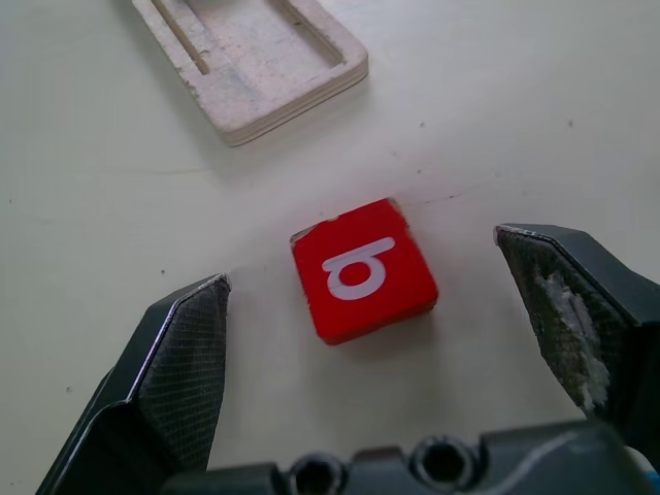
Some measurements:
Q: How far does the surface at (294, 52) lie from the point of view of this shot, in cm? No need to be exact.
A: About 14 centimeters
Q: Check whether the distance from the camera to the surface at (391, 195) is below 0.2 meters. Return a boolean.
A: True
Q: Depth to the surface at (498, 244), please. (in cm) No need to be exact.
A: About 10 centimeters
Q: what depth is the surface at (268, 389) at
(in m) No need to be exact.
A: About 0.10 meters
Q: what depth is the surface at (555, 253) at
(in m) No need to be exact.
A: About 0.07 meters
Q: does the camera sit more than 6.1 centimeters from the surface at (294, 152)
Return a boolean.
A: True
